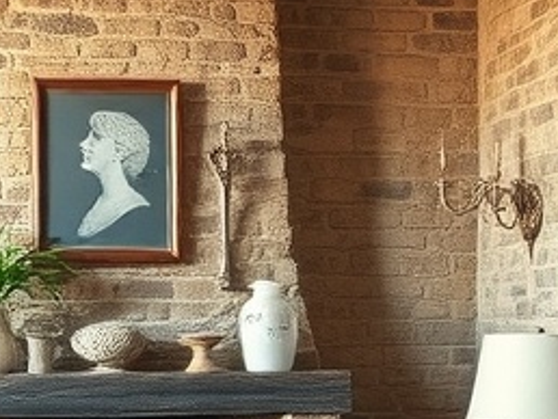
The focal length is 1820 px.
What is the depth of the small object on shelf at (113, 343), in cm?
753.5
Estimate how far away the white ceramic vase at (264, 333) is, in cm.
759.0
